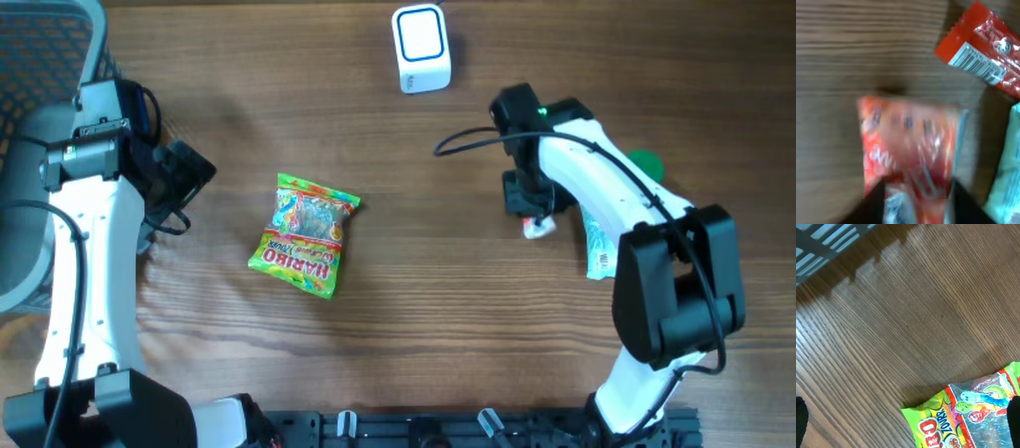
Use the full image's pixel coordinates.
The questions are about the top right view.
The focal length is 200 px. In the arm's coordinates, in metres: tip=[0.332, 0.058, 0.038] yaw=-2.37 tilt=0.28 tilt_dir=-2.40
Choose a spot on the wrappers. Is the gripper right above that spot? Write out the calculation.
Wrappers: pixel (1014, 62)
Where the gripper would land: (918, 185)
Error right in the picture ≈ 0.067 m
Error up in the picture ≈ 0.048 m
Picture right, in the arm's axes = (cos(yaw), sin(yaw)) = (cos(-2.37), sin(-2.37)) = (-0.717, -0.697)
Picture up, in the arm's axes = (-sin(yaw), cos(yaw)) = (0.697, -0.717)
Move = error right · picture right + error up · picture up = 0.067 · (-0.717, -0.697) + 0.048 · (0.697, -0.717) = (-0.015, -0.081) m
Goal = tip + move = (0.332, 0.058) + (-0.015, -0.081) = (0.317, -0.023) m
Distance to move = √((-0.015)² + (-0.081)²) = 0.082 m
Lined up (within 0.02 m)? 0.082 ≥ 0.02, so no
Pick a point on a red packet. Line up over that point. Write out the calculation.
Red packet: pixel (908, 149)
Where the gripper would land: (918, 185)
Error right in the picture ≈ -0.005 m
Error up in the picture ≈ 0.021 m
Picture right, in the arm's axes = (cos(yaw), sin(yaw)) = (cos(-2.37), sin(-2.37)) = (-0.717, -0.697)
Picture up, in the arm's axes = (-sin(yaw), cos(yaw)) = (0.697, -0.717)
Move = error right · picture right + error up · picture up = -0.005 · (-0.717, -0.697) + 0.021 · (0.697, -0.717) = (0.018, -0.012) m
Goal = tip + move = (0.332, 0.058) + (0.018, -0.012) = (0.350, 0.046) m
Distance to move = √(0.018² + (-0.012)²) = 0.022 m
Lined up before the move (within 0.02 m)? 0.022 ≥ 0.02, so no
